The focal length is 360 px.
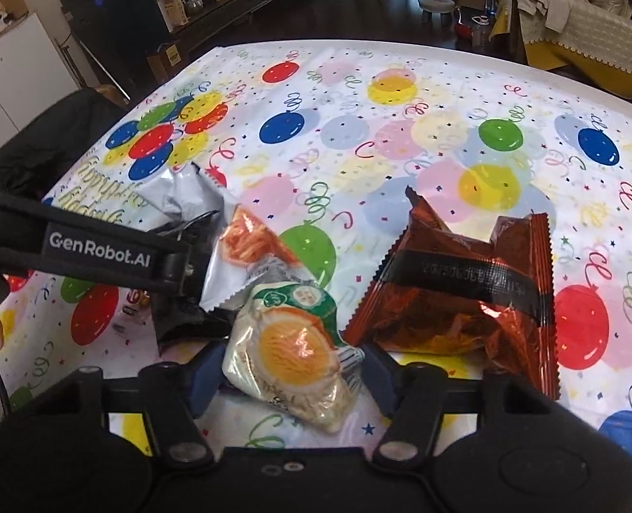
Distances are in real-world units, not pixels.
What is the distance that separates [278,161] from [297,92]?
10.5cm

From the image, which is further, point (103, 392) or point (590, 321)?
point (590, 321)

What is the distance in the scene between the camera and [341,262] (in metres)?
0.202

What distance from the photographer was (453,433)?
0.134 m

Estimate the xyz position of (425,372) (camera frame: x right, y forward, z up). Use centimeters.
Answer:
(3.0, 9.1, -3.1)

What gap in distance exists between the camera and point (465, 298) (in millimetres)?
131

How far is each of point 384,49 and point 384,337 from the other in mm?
342

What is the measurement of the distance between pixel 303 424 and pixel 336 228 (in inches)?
4.54

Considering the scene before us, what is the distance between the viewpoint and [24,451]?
4.1cm

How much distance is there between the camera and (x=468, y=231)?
200mm

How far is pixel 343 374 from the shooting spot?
0.129m

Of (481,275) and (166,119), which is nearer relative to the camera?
(481,275)

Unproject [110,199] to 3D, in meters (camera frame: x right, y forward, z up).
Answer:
(-0.181, 0.277, 0.052)

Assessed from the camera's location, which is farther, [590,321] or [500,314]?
[590,321]

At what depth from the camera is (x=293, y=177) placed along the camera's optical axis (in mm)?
249

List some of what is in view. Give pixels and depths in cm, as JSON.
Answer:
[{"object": "large brown foil packet", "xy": [461, 294], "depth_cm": 13.2}, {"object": "orange noodle packet", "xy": [250, 250], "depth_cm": 15.1}, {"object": "halved egg", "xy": [288, 361], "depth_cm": 12.5}]

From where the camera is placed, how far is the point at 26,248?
7.5 cm

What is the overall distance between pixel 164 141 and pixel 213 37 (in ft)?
8.529
